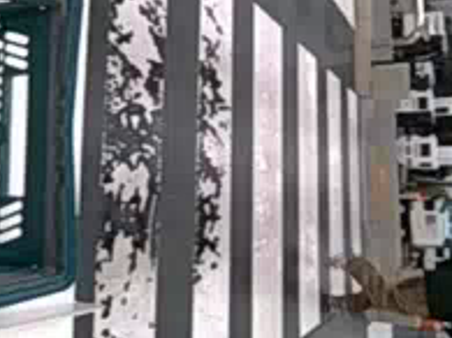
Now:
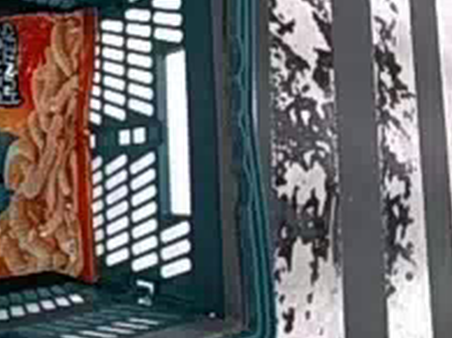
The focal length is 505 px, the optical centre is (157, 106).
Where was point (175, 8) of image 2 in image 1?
[23, 43]
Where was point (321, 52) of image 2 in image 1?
[153, 63]
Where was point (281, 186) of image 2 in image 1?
[108, 183]
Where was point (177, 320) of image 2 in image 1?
[7, 270]
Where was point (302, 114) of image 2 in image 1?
[132, 119]
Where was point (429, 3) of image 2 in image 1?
[249, 29]
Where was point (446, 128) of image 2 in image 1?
[253, 138]
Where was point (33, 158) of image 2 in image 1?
out of view
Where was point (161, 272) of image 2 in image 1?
out of view
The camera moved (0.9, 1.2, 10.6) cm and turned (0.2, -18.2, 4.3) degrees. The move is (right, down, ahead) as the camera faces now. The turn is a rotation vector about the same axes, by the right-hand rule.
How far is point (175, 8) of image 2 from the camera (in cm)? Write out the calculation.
Match in image 1: (23, 43)
Lens distortion: small
Without the rotation = (23, 43) rotated by (-0.2, 18.2, -4.3) degrees = (182, 51)
Parallax in y = 51 - 8 = 43 px
Pixels from centre = 51 - 106 = -55 px
Depth = (focal length * move down - pixels from centre * move ahead) / parallax = (505 * 1.2 - (-55) * 10.6) / 43 = (606 - (-583)) / 43 = 1189 / 43 = 27.7 cm
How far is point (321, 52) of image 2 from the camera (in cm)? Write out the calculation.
Match in image 1: (153, 63)
Lens distortion: small
Without the rotation = (153, 63) rotated by (-0.2, 18.2, -4.3) degrees = (315, 57)
Parallax in x = 315 - 321 = -6 px, too small to triangulate
Depth by eye ~ 194.9 cm
